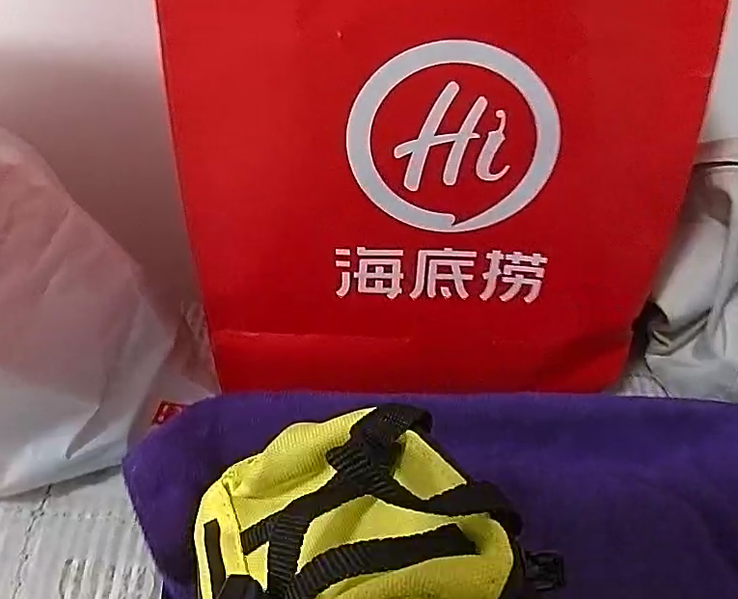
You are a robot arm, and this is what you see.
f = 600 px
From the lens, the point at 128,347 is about 27.3 centimetres away.
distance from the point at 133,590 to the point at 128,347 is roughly 11.6 centimetres
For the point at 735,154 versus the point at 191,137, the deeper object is the point at 735,154.
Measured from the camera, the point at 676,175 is 24.1 centimetres away.
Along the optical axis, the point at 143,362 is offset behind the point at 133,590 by 5.8 centimetres.
